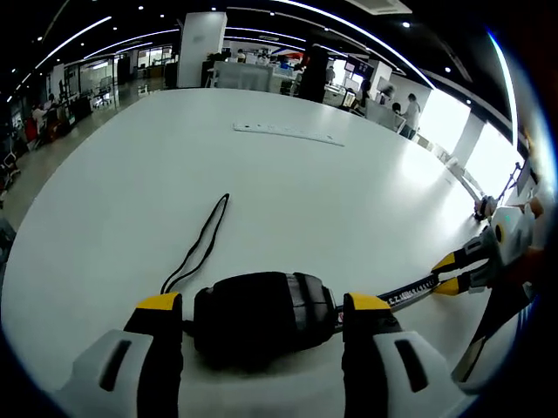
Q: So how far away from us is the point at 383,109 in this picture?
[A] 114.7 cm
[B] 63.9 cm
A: A
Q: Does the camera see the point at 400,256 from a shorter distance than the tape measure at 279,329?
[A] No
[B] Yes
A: A
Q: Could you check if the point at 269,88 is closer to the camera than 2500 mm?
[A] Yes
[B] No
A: A
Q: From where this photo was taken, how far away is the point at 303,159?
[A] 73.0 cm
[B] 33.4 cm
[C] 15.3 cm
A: B
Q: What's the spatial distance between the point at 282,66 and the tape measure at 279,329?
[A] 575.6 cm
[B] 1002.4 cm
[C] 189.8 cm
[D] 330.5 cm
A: A
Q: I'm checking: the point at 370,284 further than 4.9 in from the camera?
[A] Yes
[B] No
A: A
